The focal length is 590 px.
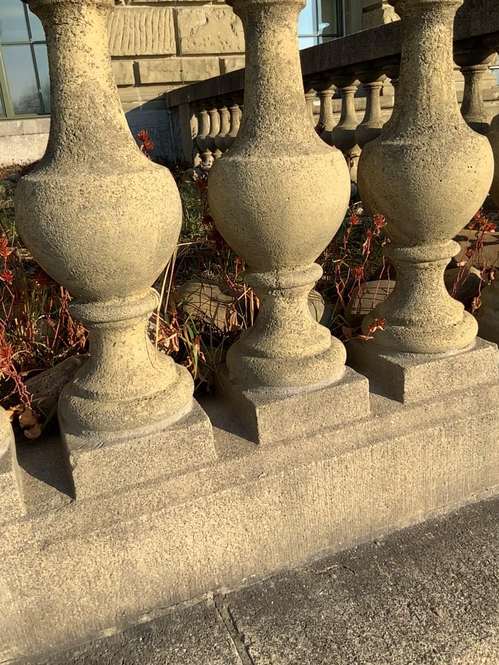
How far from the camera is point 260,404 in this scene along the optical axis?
0.85 meters

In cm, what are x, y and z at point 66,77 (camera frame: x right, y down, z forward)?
(-21, -29, 67)

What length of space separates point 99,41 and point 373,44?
2717 mm

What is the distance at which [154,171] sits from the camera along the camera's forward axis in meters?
0.72

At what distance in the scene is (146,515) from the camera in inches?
30.8

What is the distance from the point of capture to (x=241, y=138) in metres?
0.78

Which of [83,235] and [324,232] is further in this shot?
[324,232]

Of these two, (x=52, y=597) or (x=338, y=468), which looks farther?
(x=338, y=468)

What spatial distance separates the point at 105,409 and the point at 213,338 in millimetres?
292

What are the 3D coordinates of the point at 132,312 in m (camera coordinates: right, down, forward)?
(-0.15, -0.03, 0.78)

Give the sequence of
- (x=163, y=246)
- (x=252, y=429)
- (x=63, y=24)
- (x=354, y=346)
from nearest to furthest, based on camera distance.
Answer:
(x=63, y=24), (x=163, y=246), (x=252, y=429), (x=354, y=346)

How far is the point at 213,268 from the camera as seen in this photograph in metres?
1.00

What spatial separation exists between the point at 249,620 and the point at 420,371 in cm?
45

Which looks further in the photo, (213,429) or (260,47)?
(213,429)

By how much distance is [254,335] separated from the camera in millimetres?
888

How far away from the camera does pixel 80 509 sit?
76cm

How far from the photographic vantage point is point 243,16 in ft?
2.44

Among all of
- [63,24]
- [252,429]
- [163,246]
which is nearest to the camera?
[63,24]

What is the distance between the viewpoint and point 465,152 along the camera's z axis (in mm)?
858

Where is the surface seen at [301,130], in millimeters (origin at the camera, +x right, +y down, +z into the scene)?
(70, -270, 777)

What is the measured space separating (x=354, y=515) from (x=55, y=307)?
1.85ft

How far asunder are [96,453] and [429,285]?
584mm

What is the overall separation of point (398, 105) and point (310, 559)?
715 mm
